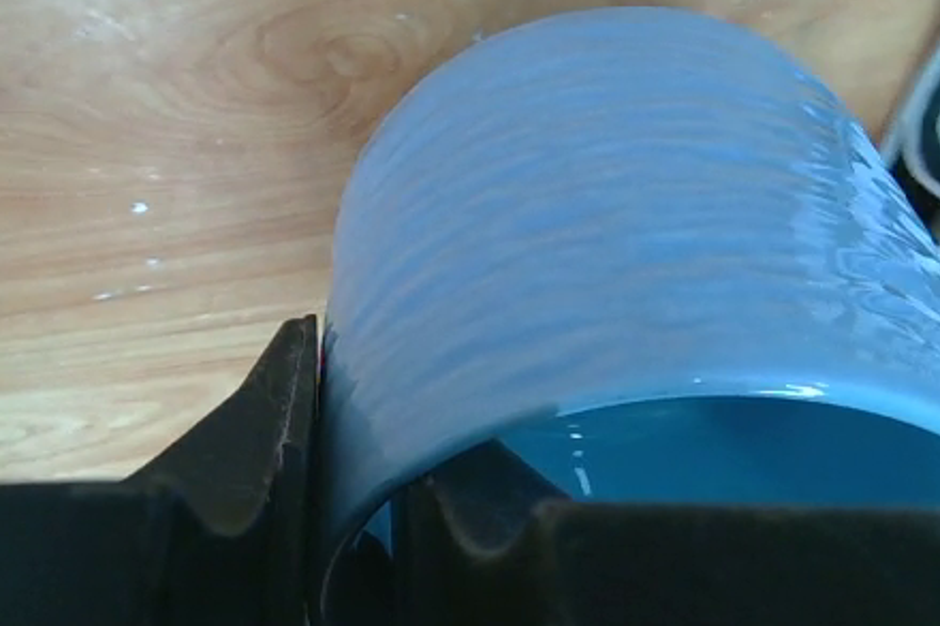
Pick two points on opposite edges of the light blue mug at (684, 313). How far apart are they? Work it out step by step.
Real span: about 8.1 cm
Edge pixels: (324, 410), (935, 247)
Span in pixels = sqrt((935 - 324)^2 + (410 - 247)^2) = 632 px
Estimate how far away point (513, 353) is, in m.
0.088
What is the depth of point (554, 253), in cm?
9.6
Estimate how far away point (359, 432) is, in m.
0.097
